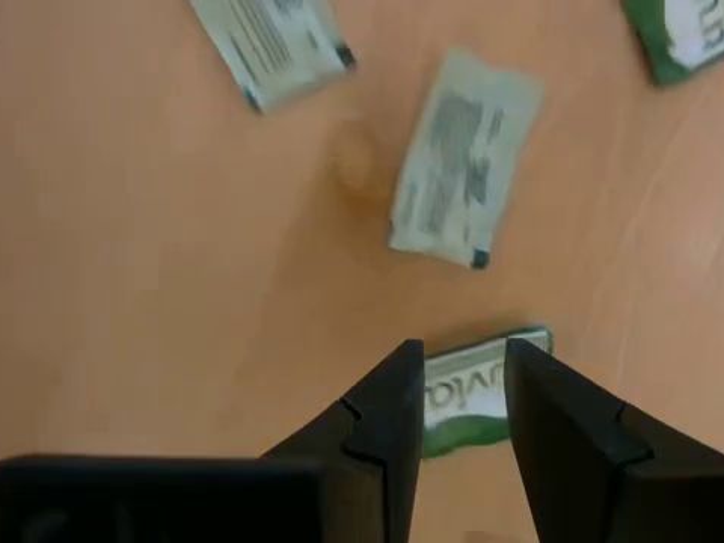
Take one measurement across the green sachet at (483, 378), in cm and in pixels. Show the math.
Actual size ~ 3.6 cm
Opposite edges: (475, 344), (498, 442)
Apparent size = sqrt((498 - 475)**2 + (442 - 344)**2) = 101 px
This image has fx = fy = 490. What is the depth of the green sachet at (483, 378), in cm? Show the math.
Distance = focal length * actual size / apparent size = 490 * 3.6 / 101 = 17.5 cm
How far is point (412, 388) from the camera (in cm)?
8.0
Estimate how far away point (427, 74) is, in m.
0.15
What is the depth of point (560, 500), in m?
0.07
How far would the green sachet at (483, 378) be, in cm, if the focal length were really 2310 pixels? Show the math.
Distance = focal length * actual size / apparent size = 2310 * 3.6 / 101 = 82.3 cm
